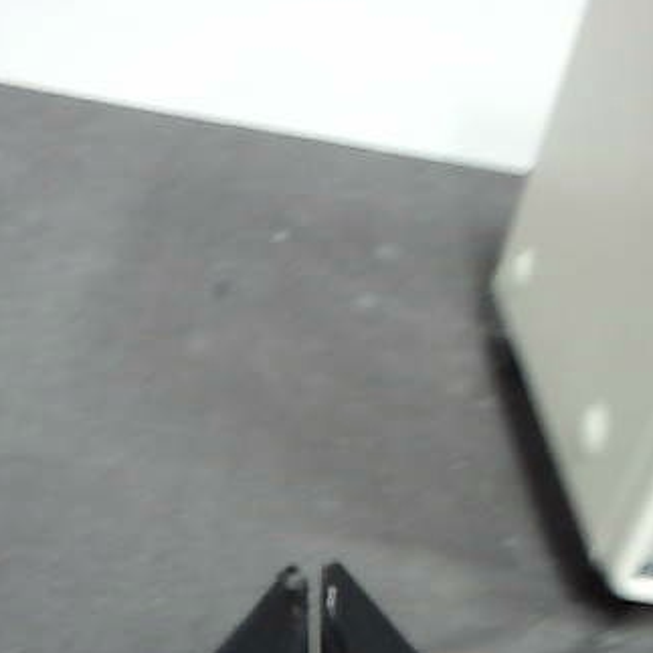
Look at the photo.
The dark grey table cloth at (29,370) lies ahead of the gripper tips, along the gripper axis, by 241 mm.
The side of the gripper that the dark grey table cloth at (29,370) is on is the left.
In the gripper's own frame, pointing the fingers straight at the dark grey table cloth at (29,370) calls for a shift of 116 mm left and 57 mm down.
